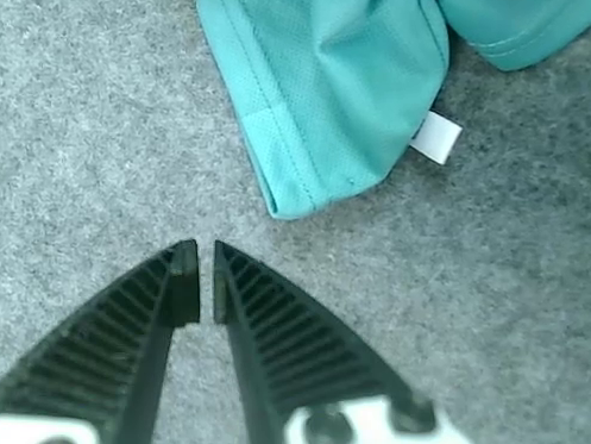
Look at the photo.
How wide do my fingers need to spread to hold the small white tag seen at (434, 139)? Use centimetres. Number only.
1.1
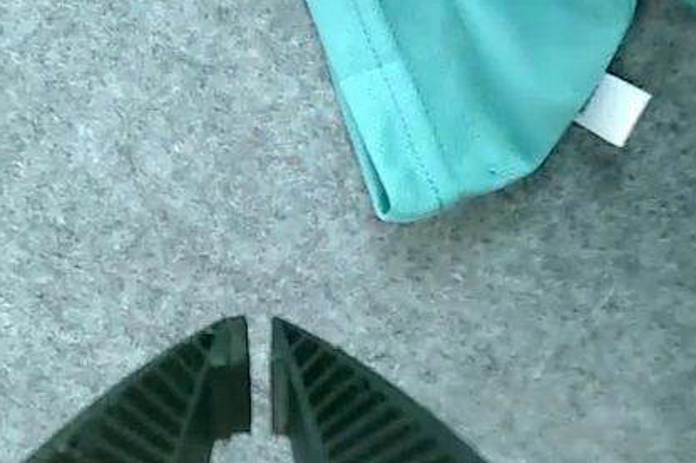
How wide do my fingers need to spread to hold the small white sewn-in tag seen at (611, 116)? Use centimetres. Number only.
1.2
